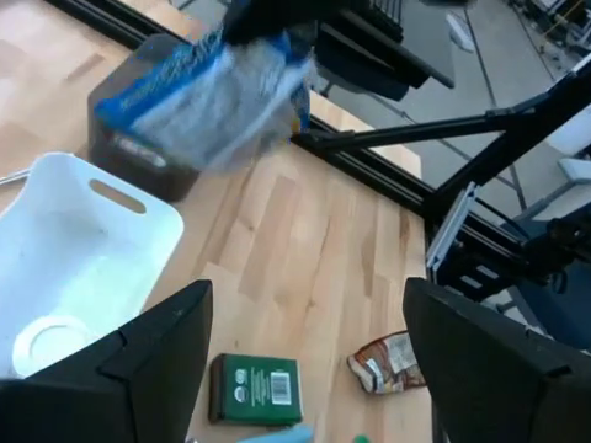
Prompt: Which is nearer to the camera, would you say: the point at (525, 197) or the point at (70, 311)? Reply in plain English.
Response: The point at (70, 311) is the nearer one.

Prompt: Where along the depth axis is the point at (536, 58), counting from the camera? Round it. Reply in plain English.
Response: The depth is 478 cm.

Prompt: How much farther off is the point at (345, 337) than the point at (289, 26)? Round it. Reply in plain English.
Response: The point at (345, 337) is farther by 26 cm.

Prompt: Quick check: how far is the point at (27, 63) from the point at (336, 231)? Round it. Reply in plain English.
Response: Around 46 cm, point to point.

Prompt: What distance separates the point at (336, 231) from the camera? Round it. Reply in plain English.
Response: Roughly 58 cm.

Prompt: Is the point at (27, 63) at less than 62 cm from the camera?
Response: yes

